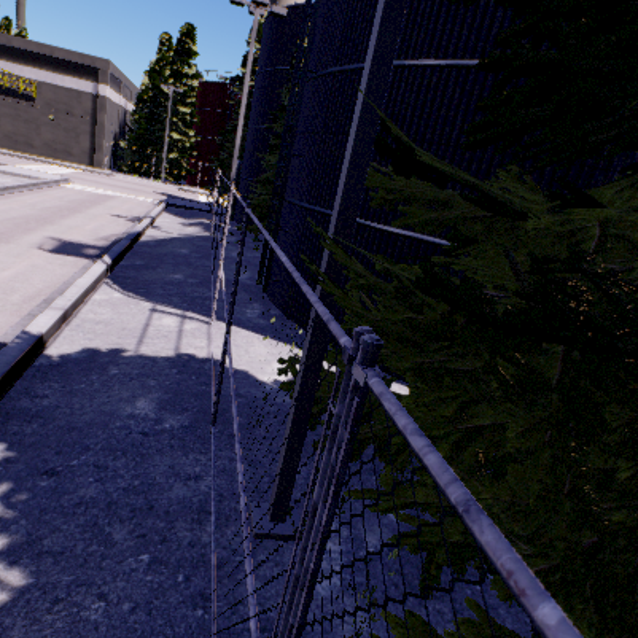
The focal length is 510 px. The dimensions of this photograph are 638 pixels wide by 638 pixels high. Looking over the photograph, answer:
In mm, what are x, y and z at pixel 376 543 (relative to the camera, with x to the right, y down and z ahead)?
(629, 2507, 5447)

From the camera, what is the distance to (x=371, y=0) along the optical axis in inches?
457

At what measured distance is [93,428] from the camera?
261 inches

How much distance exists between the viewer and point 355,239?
11.8 metres

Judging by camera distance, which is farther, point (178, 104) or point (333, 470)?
point (178, 104)

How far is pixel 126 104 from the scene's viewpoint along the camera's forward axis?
231ft

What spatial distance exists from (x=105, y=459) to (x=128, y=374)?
2.66m

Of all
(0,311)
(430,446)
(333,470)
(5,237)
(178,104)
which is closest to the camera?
(430,446)

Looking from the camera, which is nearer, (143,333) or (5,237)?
(143,333)

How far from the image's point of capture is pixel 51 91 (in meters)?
55.4

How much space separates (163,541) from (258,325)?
8204 mm

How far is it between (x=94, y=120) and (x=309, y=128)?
52.1 meters

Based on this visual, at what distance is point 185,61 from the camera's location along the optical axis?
2376 inches

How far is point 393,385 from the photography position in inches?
416

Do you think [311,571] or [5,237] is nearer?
[311,571]

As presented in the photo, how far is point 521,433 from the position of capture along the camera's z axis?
10.7 ft

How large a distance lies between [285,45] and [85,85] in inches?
1396

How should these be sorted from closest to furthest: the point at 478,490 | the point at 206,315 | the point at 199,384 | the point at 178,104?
1. the point at 478,490
2. the point at 199,384
3. the point at 206,315
4. the point at 178,104

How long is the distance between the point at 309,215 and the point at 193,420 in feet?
24.5

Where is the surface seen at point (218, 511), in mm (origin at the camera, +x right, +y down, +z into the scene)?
(-1113, 2137, 5372)

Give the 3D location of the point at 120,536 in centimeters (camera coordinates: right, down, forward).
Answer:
(-204, 224, 492)

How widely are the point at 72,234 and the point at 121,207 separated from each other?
12.2 meters

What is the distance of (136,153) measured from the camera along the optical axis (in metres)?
63.1
